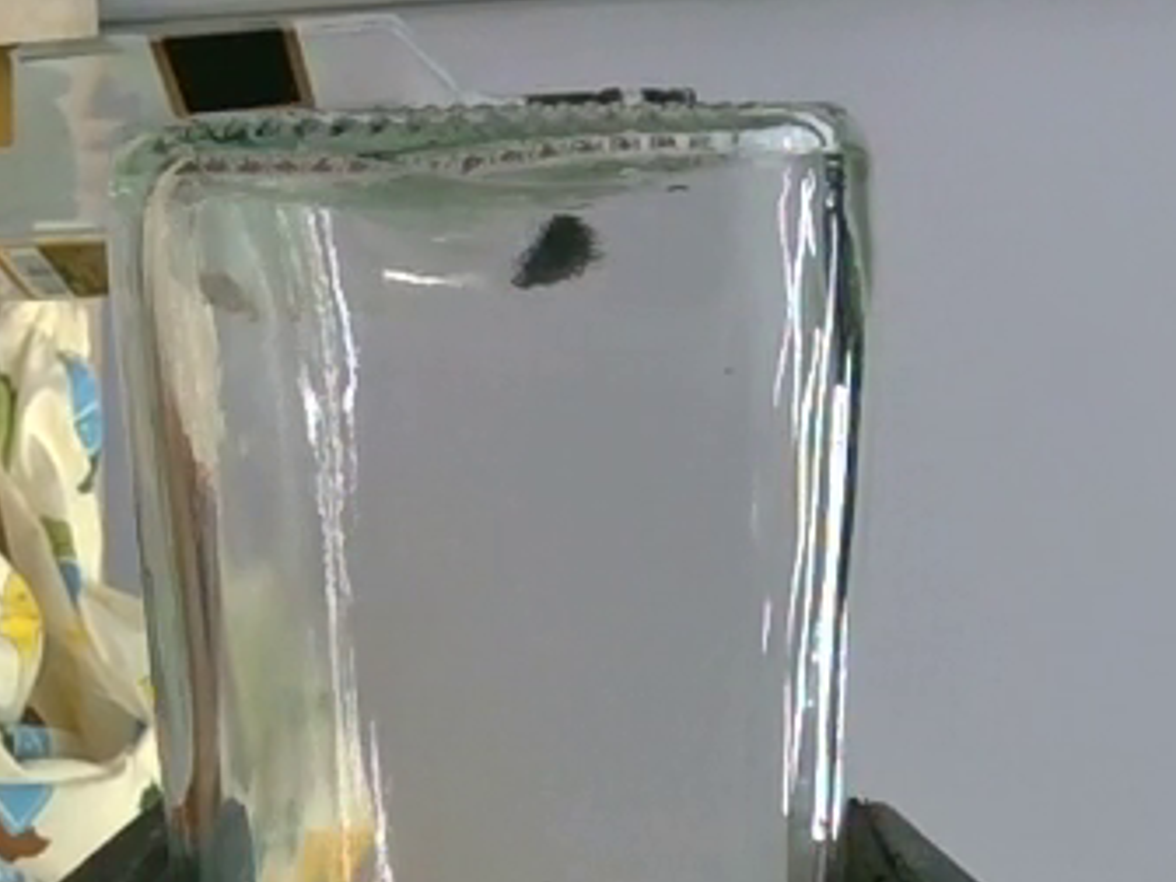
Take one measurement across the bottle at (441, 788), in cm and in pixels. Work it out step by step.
True span ≈ 5.2 cm
Opposite edges: (177, 794), (842, 781)
Span in pixels = √((842 − 177)² + (794 − 781)²) = 665 px
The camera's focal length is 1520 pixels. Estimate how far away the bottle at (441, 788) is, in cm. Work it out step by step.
Depth = focal length × true span ÷ span in pixels = 1520 × 5.2 ÷ 665 = 11.9 cm
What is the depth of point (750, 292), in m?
0.107
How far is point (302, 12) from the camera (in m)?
0.897
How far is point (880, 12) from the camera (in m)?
0.907
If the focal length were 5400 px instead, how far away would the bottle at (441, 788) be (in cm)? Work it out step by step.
Depth = focal length × true span ÷ span in pixels = 5400 × 5.2 ÷ 665 = 42.2 cm
